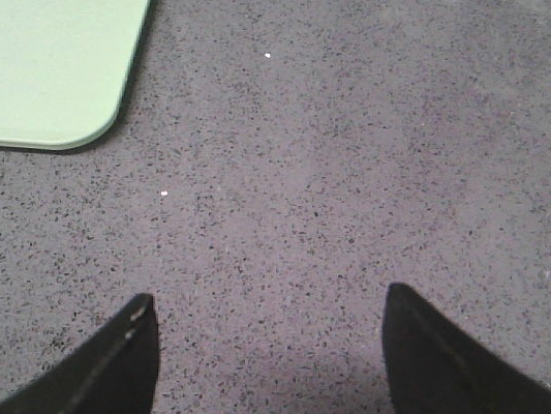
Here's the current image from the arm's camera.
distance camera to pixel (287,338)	27 cm
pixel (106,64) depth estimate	36 cm
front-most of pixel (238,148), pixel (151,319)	Pixel (151,319)
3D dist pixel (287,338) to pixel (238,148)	13 cm
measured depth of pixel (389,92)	37 cm
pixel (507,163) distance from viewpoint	34 cm
